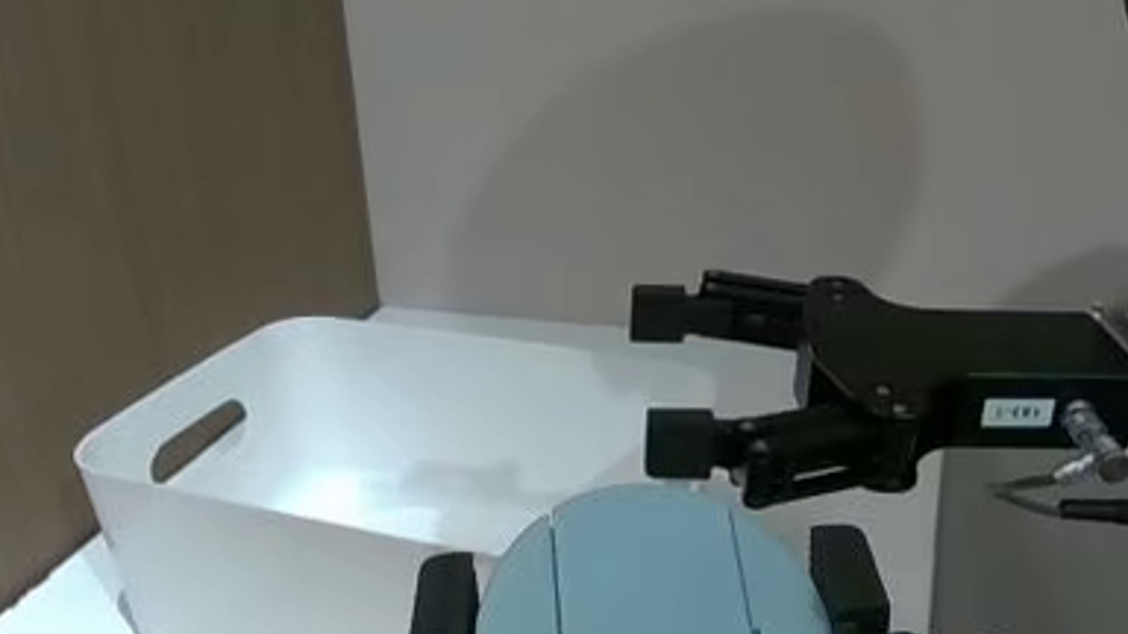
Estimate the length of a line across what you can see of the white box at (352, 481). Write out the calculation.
Real size ~ 26.9 cm
Edge pixels: (132, 621), (563, 347)
Apparent size = sqrt((563 - 132)**2 + (621 - 347)**2) = 511 px
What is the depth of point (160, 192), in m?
0.75
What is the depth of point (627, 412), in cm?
68.2
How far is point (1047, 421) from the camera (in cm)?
33.1
